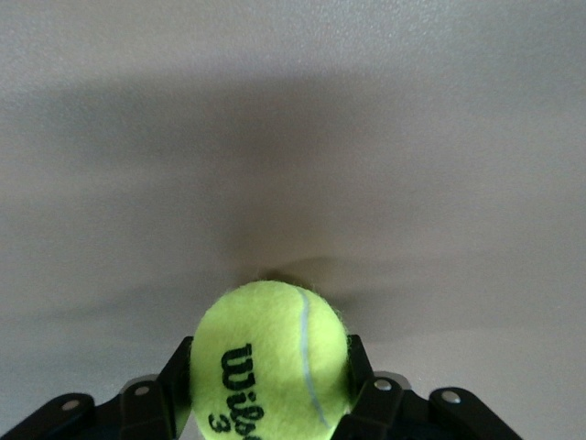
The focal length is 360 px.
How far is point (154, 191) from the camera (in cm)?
14.5
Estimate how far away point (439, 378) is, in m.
0.187
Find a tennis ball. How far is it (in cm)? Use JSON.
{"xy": [269, 378], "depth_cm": 11.5}
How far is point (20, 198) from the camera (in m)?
0.148
